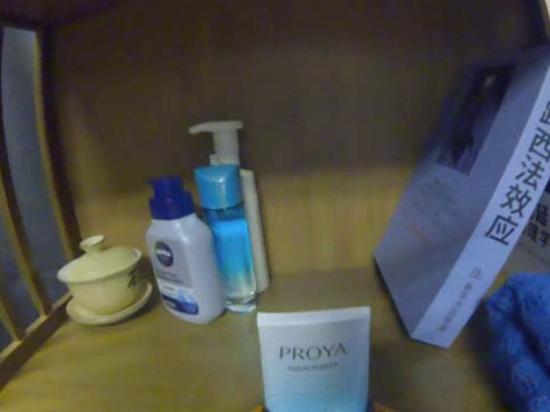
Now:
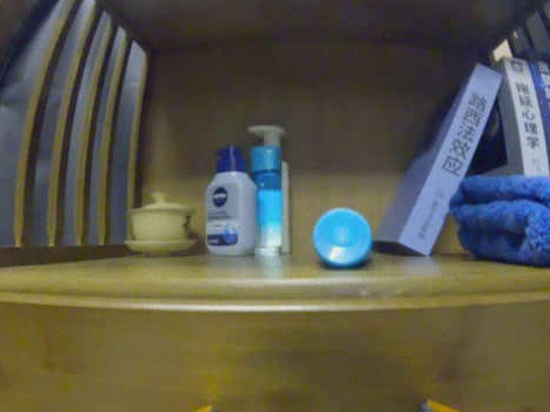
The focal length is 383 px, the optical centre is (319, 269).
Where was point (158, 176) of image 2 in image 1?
[87, 189]
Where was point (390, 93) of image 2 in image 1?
[397, 47]
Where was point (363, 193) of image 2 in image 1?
[360, 195]
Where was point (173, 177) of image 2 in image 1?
[105, 194]
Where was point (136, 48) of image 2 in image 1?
[21, 35]
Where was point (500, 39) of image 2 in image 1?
out of view
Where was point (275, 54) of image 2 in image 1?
out of view
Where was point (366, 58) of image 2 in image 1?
out of view
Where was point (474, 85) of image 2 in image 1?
out of view
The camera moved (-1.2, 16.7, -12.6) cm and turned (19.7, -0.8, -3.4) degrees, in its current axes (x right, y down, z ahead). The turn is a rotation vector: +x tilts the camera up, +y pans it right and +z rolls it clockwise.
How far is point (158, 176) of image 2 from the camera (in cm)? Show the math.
Same point in image 1: (87, 189)
Lens distortion: too large to triangulate
Depth by eye: about 48.6 cm
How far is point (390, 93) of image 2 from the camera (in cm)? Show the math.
Same point in image 1: (397, 47)
Lens distortion: too large to triangulate
Depth by eye: about 49.1 cm
